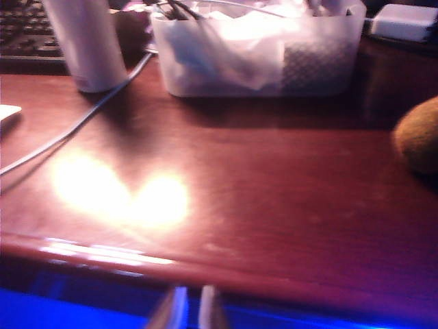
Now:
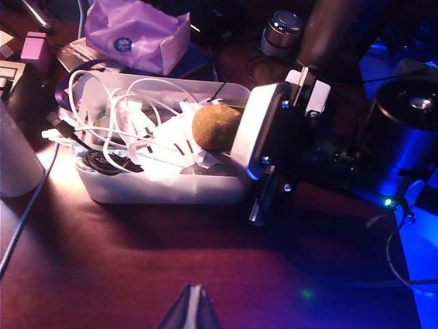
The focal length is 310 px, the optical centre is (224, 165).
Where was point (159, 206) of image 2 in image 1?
[241, 100]
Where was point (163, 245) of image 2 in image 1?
[244, 126]
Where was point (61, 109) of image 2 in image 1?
[150, 46]
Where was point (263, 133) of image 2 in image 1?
out of view
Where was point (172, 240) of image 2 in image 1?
[255, 123]
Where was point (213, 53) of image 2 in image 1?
hidden
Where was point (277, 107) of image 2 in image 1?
out of view
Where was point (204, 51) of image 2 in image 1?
hidden
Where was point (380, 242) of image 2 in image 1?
out of view
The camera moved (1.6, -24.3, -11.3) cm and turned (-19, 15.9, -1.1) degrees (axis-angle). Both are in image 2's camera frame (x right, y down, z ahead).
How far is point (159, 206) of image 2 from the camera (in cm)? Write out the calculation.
Match in image 1: (241, 100)
Lens distortion: small
Corrected for the turn = (241, 100) rotated by (19, -15.9, 1.1) degrees = (152, -25)
Shift in y = -25 - 206 = -231 px
Pixels from centre = -25 - 165 = -190 px
Depth = (focal length * move down - pixels from centre * move ahead) / shift = (310 * (-24.3) - (-190) * (-11.3)) / (-231) = (-7533 - 2147) / (-231) = -9680 / (-231) = 41.9 cm
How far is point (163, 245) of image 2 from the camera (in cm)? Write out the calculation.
Match in image 1: (244, 126)
Lens distortion: small
Corrected for the turn = (244, 126) rotated by (19, -15.9, 1.1) degrees = (155, 9)
Shift in y = 9 - 245 = -236 px
Pixels from centre = 9 - 165 = -156 px
Depth = (focal length * move down - pixels from centre * move ahead) / shift = (310 * (-24.3) - (-156) * (-11.3)) / (-236) = (-7533 - 1762.8) / (-236) = -9295.8 / (-236) = 39.4 cm
